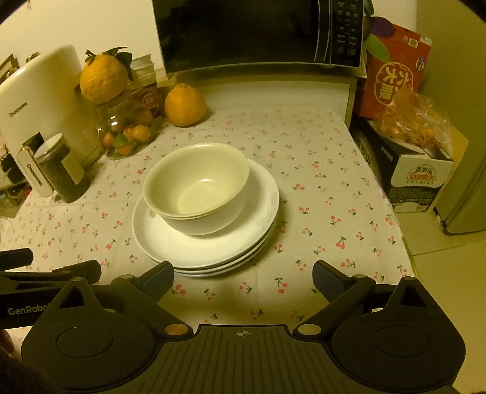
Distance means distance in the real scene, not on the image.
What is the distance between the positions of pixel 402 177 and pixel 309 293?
54.3 cm

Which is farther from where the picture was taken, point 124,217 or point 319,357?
point 124,217

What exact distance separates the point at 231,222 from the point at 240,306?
0.089 meters

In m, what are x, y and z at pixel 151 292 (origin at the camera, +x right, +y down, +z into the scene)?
(-0.044, 0.039, 0.095)

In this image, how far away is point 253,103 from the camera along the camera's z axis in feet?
1.733

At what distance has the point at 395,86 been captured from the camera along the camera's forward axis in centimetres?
53.3

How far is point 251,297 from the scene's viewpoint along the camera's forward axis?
22.4 cm

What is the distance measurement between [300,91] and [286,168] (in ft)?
0.926

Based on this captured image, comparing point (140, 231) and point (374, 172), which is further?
point (374, 172)

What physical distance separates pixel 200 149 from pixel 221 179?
4.6cm

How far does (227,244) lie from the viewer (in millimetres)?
239

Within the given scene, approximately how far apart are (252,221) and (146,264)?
140 mm

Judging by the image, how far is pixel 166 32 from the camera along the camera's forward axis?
35.3 cm

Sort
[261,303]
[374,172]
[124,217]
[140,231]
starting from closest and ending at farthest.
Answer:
[261,303]
[140,231]
[124,217]
[374,172]

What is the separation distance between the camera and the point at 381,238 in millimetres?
254

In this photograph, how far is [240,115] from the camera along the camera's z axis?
1.647 ft

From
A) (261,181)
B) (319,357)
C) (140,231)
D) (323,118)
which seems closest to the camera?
(319,357)

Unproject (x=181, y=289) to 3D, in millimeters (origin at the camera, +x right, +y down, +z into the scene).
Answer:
(-69, 89, 235)

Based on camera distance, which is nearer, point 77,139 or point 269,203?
point 269,203

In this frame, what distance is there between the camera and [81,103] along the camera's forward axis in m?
0.351

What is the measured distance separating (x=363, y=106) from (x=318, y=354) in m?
0.780

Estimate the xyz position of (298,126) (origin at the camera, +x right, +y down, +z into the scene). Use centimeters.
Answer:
(11.5, -17.9, 45.5)

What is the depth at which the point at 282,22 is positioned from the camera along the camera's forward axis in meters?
0.336
